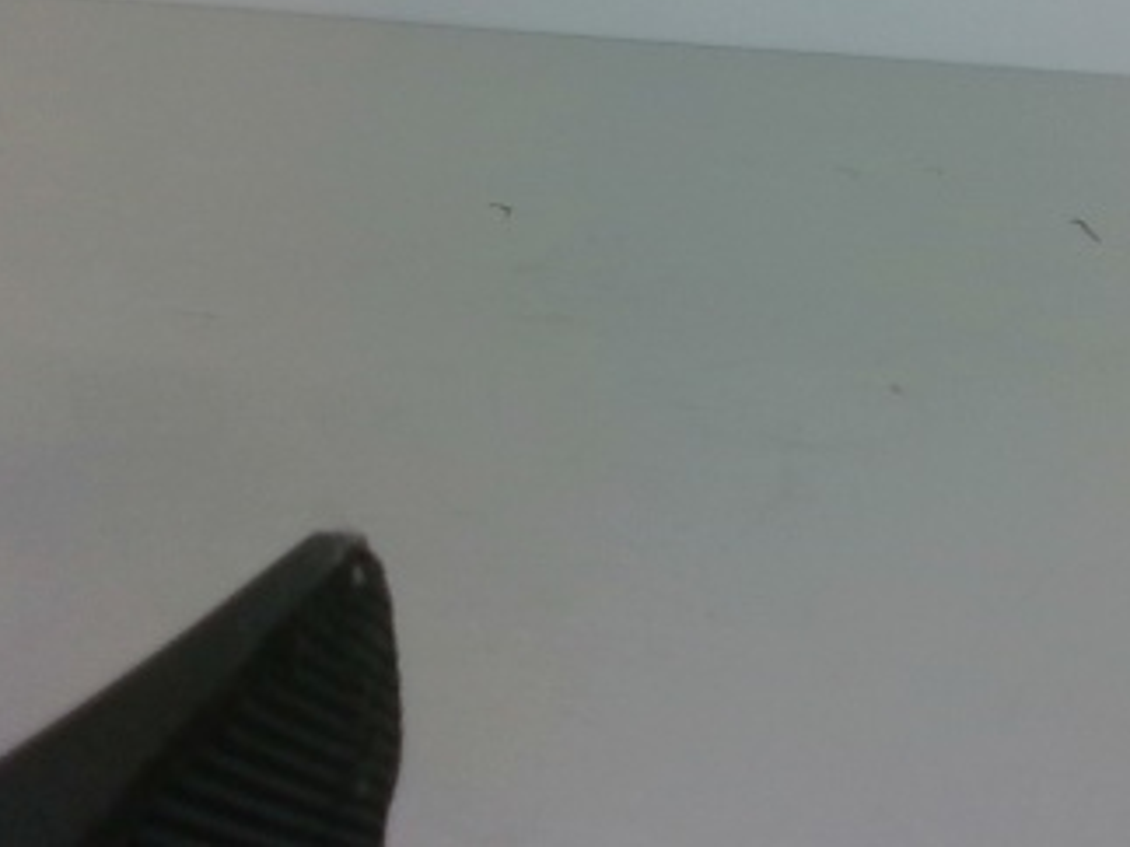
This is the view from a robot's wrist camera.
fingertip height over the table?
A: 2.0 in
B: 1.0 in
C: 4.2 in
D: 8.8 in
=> D: 8.8 in
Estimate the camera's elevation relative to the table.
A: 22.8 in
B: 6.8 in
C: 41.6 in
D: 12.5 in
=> D: 12.5 in
